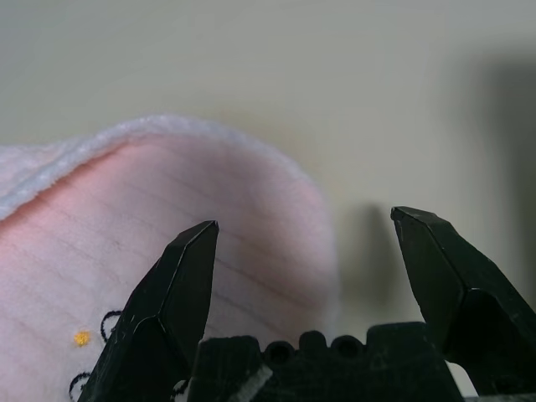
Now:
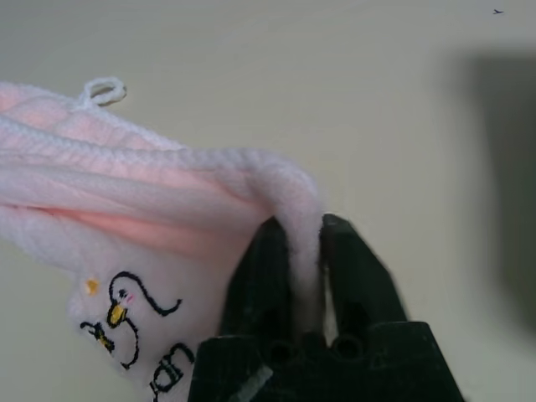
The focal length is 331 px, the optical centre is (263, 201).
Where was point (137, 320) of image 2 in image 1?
out of view
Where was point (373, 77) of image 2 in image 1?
[361, 108]
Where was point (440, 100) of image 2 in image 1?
[450, 143]
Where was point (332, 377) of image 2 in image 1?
on the gripper
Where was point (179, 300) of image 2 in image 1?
out of view
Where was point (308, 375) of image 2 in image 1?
on the gripper
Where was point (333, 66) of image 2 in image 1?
[307, 92]
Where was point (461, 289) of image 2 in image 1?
out of view
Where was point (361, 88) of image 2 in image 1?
[344, 127]
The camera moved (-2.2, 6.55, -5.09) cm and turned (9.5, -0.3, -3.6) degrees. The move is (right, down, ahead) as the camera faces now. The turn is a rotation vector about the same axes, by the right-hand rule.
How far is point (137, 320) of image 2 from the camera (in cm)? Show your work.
In image 1: out of view, so can't triangulate
Estimated depth: about 15.0 cm
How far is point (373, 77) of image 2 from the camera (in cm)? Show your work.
In image 1: (361, 108)
Lens distortion: small
Corrected for the turn = (361, 108) rotated by (-9.5, 0.3, 3.6) degrees = (364, 171)
Disparity in y = 171 - 77 = 94 px
Pixels from centre = 171 - 201 = -30 px
Depth = (focal length * move down - pixels from centre * move ahead) / disparity = (331 * 6.55 - (-30) * (-5.09)) / 94 = (2168.05 - 152.7) / 94 = 2015.35 / 94 = 21.4 cm
